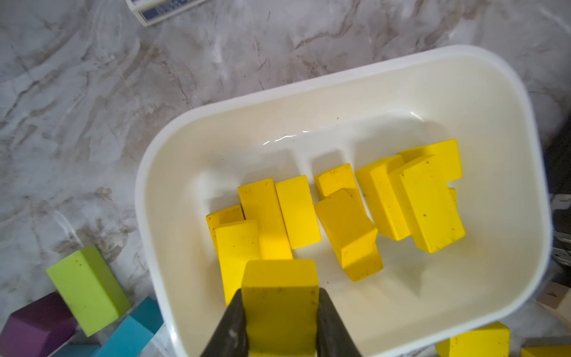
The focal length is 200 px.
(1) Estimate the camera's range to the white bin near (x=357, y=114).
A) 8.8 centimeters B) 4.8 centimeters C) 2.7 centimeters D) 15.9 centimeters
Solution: D
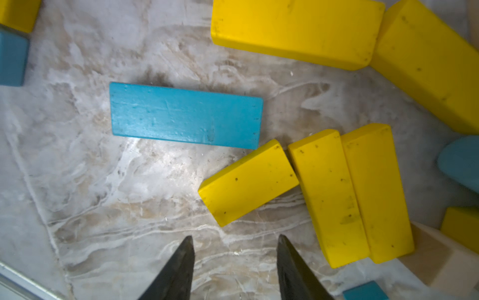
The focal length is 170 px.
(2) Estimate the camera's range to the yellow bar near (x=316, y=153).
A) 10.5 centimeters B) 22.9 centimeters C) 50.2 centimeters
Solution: A
